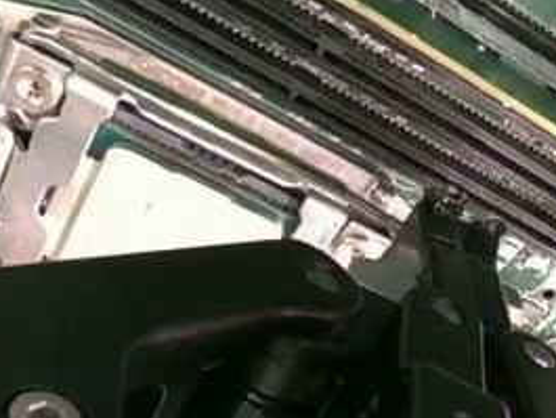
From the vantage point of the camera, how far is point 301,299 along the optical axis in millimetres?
107

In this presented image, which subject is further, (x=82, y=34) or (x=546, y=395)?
(x=82, y=34)

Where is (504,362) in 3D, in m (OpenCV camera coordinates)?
(0.034, 0.023, 0.119)

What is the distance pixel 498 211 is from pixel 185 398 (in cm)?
9.0

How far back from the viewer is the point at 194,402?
0.358ft

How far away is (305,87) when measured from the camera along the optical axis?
6.14 inches

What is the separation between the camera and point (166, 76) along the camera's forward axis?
162mm

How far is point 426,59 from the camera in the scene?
148mm

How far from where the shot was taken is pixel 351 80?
0.15m

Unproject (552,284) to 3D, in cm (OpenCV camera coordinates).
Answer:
(6.1, 1.7, 18.0)

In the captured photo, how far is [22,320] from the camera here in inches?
3.32

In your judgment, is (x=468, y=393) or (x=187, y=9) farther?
(x=187, y=9)

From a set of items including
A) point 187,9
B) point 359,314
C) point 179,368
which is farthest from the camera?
point 187,9

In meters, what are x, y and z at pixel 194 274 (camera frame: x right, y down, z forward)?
(-0.010, 0.008, 0.104)

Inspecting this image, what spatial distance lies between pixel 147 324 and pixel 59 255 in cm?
9.7

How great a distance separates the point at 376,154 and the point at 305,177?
0.01 m

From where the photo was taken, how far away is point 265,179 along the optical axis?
16.9 centimetres

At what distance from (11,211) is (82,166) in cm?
2.0

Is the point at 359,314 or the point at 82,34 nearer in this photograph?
the point at 359,314

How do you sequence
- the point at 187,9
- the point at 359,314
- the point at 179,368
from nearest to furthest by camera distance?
the point at 179,368
the point at 359,314
the point at 187,9

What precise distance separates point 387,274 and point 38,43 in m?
0.07

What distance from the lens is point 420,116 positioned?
0.16m
